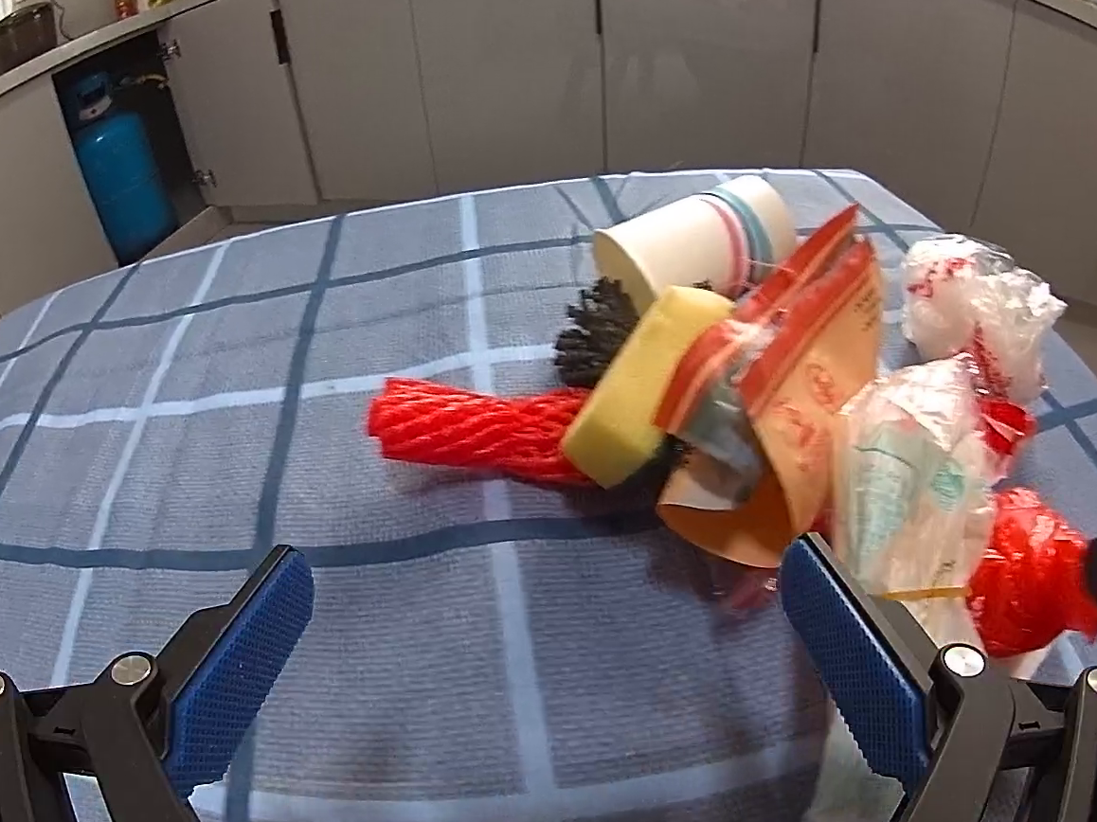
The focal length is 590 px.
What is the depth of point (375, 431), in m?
0.211
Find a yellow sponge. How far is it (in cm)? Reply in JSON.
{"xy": [614, 437], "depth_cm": 18.1}
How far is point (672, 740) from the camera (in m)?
0.156
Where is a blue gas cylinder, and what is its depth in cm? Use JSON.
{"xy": [114, 151], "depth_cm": 126.1}
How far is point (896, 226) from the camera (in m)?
0.389
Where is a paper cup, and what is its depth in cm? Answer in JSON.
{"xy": [725, 236], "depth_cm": 24.9}
